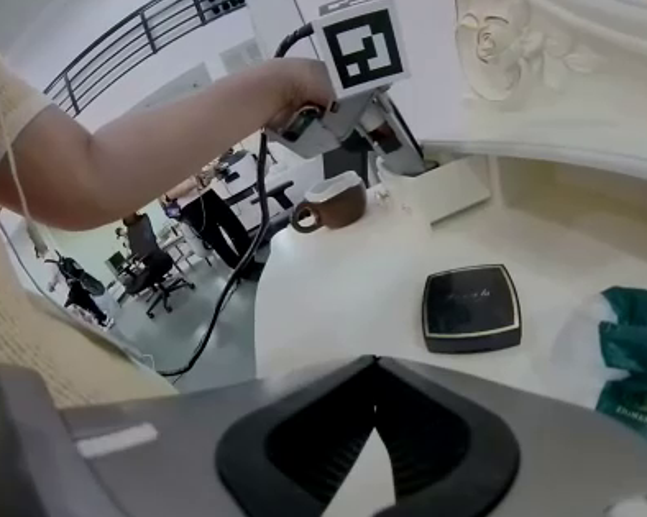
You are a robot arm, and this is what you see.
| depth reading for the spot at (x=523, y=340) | 12.3 centimeters |
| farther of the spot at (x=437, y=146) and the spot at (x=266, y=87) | the spot at (x=437, y=146) |
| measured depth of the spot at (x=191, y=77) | 280.6 centimeters |
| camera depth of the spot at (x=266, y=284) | 35.9 centimeters |
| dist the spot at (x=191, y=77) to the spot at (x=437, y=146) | 396.0 centimeters |
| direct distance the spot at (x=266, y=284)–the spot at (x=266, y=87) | 25.0 centimeters |
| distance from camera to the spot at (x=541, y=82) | 17.0 centimeters |
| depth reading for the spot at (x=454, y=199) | 24.4 centimeters |
